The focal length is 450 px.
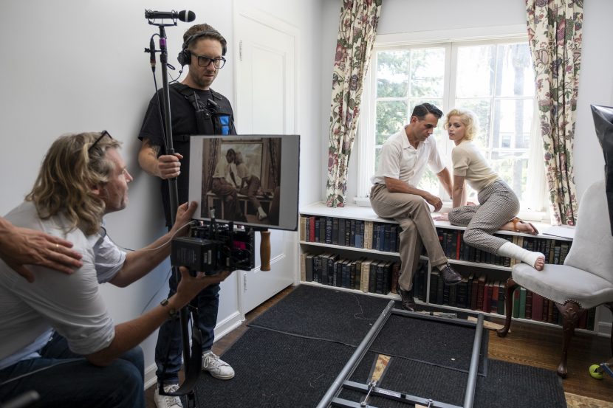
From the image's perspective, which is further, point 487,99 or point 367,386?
point 487,99

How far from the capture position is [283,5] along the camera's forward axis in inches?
127

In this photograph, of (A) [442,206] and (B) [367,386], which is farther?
(A) [442,206]

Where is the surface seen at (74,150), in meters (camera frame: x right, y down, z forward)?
(-0.63, -0.14, 1.21)

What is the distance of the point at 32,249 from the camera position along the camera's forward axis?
1.07 meters

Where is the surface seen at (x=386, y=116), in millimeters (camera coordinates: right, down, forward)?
(691, -752, 3852)

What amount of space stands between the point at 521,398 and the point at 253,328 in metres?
1.54

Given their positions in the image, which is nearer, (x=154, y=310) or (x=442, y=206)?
(x=154, y=310)

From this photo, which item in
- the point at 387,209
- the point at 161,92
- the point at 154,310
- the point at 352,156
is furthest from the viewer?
the point at 352,156

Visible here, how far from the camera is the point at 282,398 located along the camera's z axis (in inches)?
81.6

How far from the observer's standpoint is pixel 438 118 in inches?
124

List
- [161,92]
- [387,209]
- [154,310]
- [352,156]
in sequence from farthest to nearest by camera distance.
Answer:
[352,156], [387,209], [161,92], [154,310]

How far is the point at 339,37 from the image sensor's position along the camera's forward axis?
3.73 metres

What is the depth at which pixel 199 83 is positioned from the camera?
2102 millimetres

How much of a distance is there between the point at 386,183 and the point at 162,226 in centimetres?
166

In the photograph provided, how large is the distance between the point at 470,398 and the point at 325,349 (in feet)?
2.85

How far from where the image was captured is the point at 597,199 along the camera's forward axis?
98.3 inches

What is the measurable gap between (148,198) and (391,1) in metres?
2.66

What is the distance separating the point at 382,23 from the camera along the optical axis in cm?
371

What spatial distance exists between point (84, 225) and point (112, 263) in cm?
29

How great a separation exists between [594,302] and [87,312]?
233 cm

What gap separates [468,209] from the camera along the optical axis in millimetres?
3121

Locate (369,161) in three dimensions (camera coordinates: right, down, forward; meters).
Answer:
(0.56, -0.38, 3.97)
